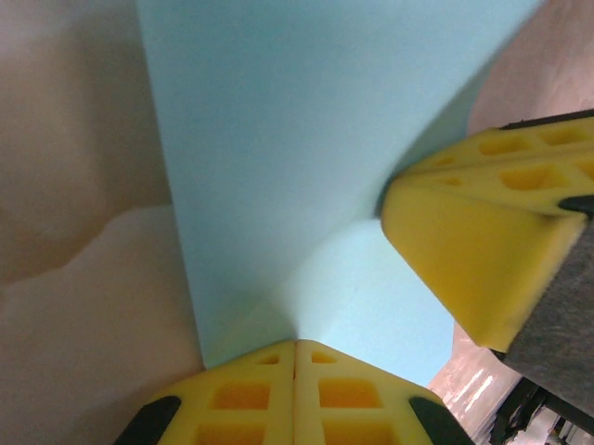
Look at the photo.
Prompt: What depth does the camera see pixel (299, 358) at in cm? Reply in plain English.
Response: The camera is 7.9 cm from pixel (299, 358).

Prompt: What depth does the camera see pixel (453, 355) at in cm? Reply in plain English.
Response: The camera is 17.8 cm from pixel (453, 355).

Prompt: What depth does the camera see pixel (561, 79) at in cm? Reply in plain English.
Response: The camera is 14.2 cm from pixel (561, 79).

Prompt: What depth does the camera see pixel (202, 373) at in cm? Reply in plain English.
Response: The camera is 7.3 cm from pixel (202, 373).

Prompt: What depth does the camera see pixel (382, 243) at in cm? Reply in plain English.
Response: The camera is 10.2 cm from pixel (382, 243).

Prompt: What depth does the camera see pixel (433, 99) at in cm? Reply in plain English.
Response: The camera is 9.4 cm from pixel (433, 99).

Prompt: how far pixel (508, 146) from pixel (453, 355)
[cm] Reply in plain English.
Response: They're about 12.3 cm apart.

